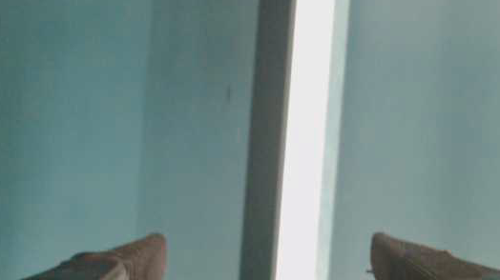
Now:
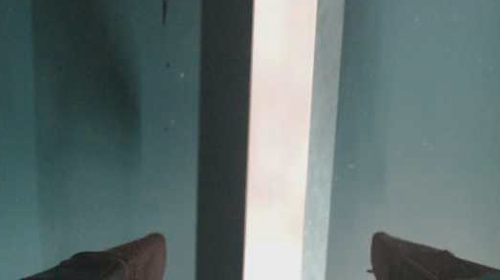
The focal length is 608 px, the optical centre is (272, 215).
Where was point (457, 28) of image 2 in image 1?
[414, 103]
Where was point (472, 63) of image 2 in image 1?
[424, 124]
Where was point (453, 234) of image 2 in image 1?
[416, 236]
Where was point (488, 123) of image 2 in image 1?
[435, 163]
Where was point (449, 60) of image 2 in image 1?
[410, 122]
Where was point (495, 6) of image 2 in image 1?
[437, 90]
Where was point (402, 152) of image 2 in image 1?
[380, 180]
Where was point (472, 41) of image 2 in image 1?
[424, 111]
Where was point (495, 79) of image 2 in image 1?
[439, 135]
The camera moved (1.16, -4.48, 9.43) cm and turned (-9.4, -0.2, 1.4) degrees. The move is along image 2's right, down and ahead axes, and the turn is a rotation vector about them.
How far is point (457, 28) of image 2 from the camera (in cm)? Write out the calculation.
Same point in image 1: (414, 103)
Lens distortion: small
Corrected for the turn = (414, 103) rotated by (9.4, 0.2, -1.4) degrees = (419, -8)
Parallax in x = 419 - 457 = -38 px
Pixels from centre = 419 - 272 = 147 px
Depth = (focal length · move right - pixels from centre · move ahead) / parallax = (608 · 1.16 - 147 · 9.43) / (-38) = (705.28 - 1386.21) / (-38) = -680.93 / (-38) = 17.9 cm
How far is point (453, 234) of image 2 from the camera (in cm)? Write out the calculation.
Same point in image 1: (416, 236)
Lens distortion: small
Corrected for the turn = (416, 236) rotated by (9.4, 0.2, -1.4) degrees = (419, 132)
Parallax in y = 132 - 234 = -102 px
Pixels from centre = 132 - 215 = -83 px
Depth = (focal length · move down - pixels from centre · move ahead) / parallax = (608 · (-4.48) - (-83) · 9.43) / (-102) = (-2723.84 - (-782.69)) / (-102) = -1941.15 / (-102) = 19.0 cm
